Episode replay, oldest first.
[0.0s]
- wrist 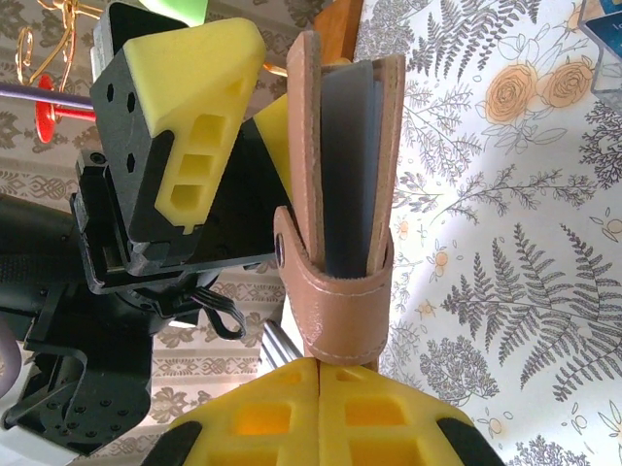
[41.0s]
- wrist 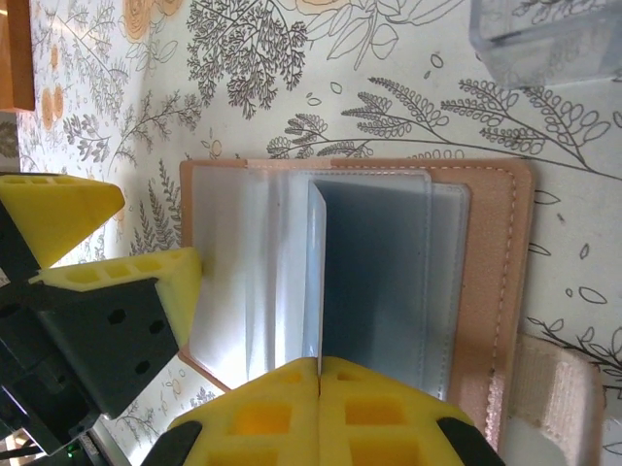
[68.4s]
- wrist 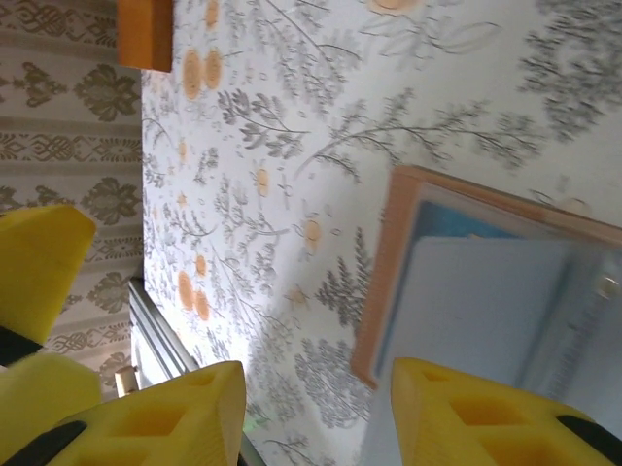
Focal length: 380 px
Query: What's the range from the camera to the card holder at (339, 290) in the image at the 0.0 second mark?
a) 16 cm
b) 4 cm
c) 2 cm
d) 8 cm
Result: d
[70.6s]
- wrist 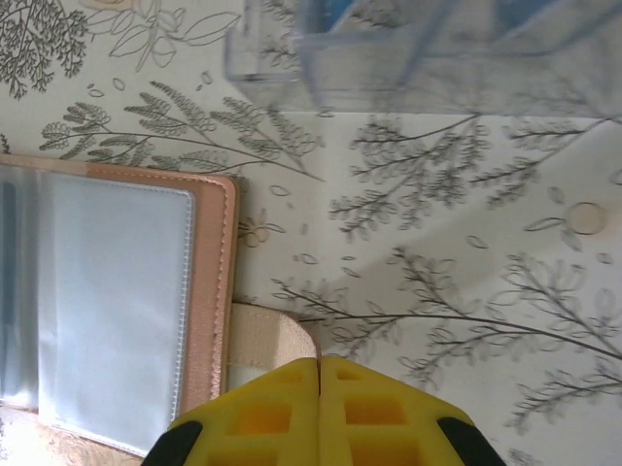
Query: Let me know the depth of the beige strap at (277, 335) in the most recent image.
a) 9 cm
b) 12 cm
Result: b
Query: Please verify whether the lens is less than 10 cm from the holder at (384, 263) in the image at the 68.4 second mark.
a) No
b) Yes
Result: a
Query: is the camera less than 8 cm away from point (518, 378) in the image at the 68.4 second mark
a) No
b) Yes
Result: a
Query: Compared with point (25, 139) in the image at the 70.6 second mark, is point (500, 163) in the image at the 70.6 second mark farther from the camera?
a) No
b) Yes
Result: a
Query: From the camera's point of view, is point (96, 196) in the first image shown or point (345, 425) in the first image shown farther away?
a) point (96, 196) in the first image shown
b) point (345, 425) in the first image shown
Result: a
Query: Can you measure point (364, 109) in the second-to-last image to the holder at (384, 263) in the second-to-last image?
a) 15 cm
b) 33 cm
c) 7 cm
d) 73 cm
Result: c
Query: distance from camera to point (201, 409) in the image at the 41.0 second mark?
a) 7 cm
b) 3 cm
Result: a
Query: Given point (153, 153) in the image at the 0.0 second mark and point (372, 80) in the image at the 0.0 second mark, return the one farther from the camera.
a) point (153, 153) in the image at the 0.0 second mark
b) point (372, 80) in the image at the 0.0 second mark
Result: a
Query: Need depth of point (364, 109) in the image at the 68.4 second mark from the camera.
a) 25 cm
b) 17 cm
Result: b
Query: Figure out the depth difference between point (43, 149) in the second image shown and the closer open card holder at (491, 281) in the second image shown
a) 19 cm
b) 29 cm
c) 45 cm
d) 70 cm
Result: b
